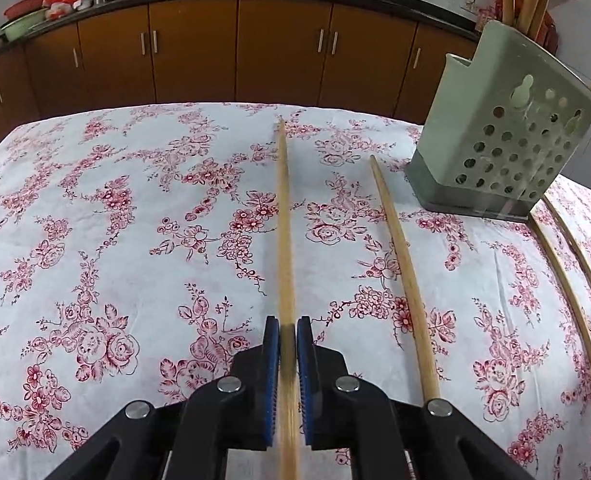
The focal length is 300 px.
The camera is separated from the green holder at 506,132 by 0.151 meters.
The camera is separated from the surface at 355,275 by 0.154 meters.
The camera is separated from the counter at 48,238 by 0.143 meters.
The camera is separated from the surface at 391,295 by 0.149 meters.
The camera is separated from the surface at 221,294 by 0.137 meters.
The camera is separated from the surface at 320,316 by 0.136 meters.
